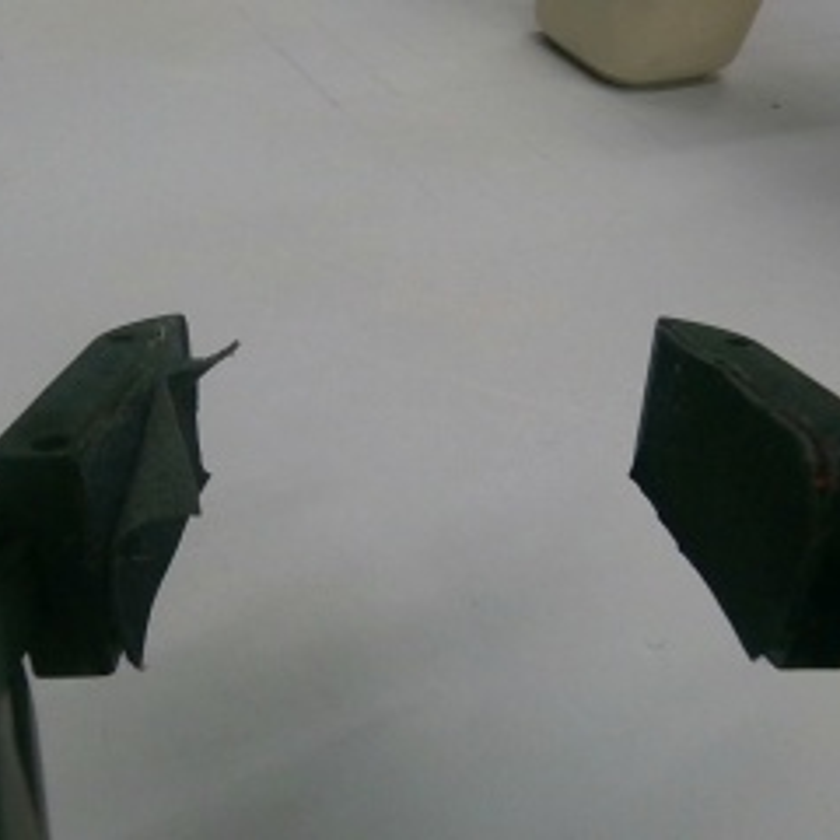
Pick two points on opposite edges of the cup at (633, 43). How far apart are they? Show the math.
Actual size ≈ 8.7 cm
Edges: (551, 43), (743, 43)
Size in the image = 743 − 551 = 192 px
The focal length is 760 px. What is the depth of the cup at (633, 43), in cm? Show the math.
Depth = focal length × actual size / size in the image = 760 × 8.7 / 192 = 34.4 cm
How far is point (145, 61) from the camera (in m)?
0.300
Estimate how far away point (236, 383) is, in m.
0.186
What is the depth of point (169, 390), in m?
0.096
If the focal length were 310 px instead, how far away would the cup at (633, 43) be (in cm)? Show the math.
Depth = focal length × actual size / size in the image = 310 × 8.7 / 192 = 14.0 cm
